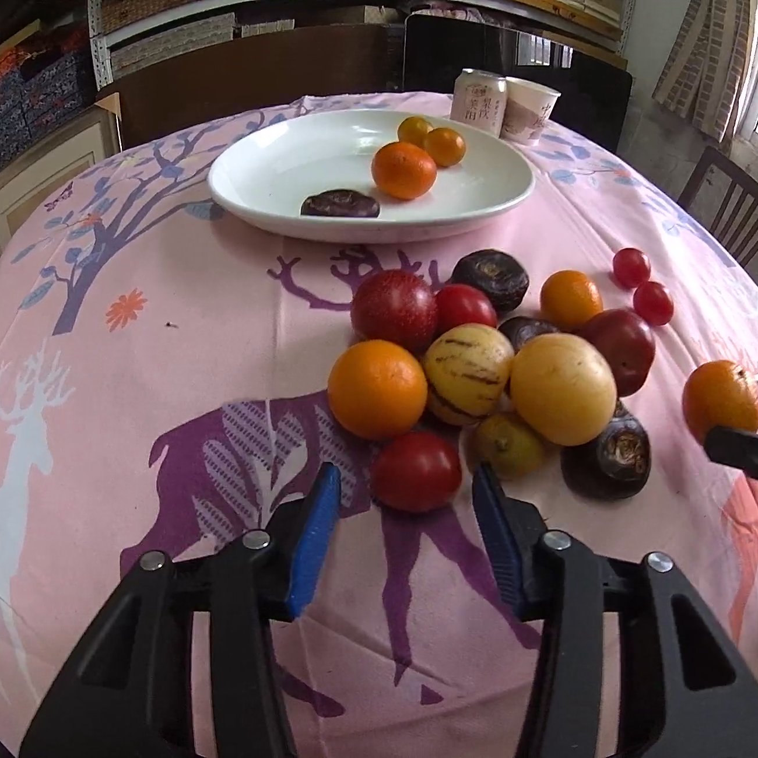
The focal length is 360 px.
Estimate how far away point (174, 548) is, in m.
0.110
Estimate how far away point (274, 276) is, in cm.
19.0
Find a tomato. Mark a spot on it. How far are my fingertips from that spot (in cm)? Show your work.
Where the fingertips would meet: pixel (404, 477), depth ~ 13.1 cm
Tomato: pixel (417, 471), depth ~ 11.6 cm
Forward = object depth - fingertip depth = 11.6 - 13.1 = -1.5 cm
Right of the fingertips ~ 0.4 cm
Down from the fingertips ~ -0.6 cm
Distance = sqrt(forward**2 + right**2 + down**2) = sqrt((-1.5)**2 + 0.4**2 + (-0.6)**2) = 1.7 cm
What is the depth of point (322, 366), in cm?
16.1
